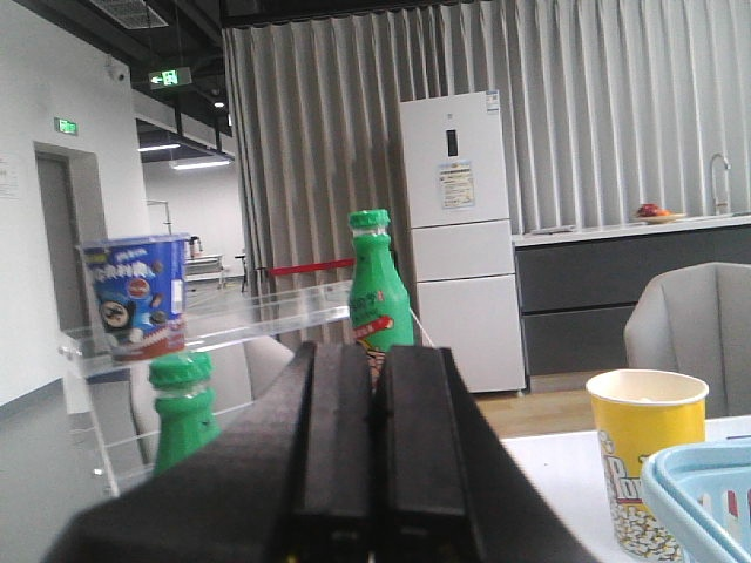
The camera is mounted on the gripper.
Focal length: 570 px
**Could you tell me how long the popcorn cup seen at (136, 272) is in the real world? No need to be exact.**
109 mm

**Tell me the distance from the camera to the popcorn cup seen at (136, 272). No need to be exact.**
503 mm

